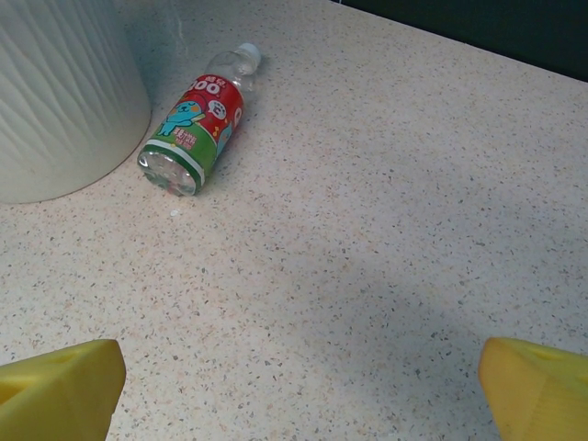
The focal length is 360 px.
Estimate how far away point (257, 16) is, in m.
0.537
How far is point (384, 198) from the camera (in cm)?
34.4
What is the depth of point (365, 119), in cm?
40.5
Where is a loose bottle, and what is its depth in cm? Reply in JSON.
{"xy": [197, 125], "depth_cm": 32.9}
